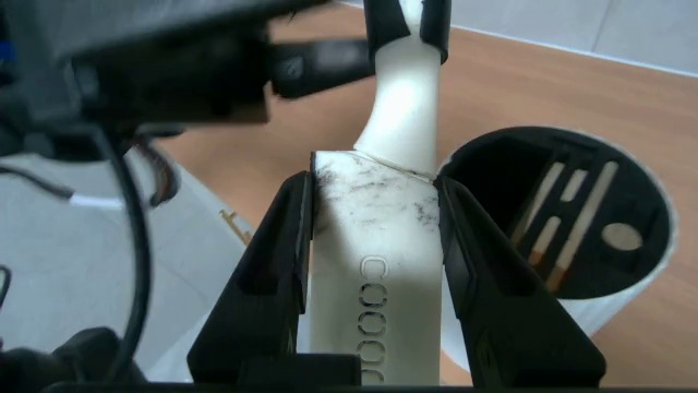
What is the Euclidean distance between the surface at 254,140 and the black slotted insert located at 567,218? 58.5 centimetres
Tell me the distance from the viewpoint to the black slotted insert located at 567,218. 24.3 centimetres
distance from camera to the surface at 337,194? 13.0 centimetres
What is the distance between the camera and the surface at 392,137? 13.0 centimetres
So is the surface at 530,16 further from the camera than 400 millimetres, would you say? Yes
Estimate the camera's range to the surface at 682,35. 53.9 centimetres
